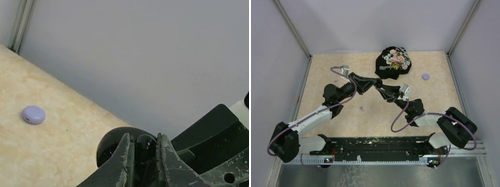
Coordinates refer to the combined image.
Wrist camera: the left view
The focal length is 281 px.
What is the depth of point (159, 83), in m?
0.786
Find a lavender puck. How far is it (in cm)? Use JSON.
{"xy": [32, 114], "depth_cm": 60.9}
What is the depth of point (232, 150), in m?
0.228
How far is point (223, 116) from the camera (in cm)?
23.2
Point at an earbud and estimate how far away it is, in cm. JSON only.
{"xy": [151, 149], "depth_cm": 14.3}
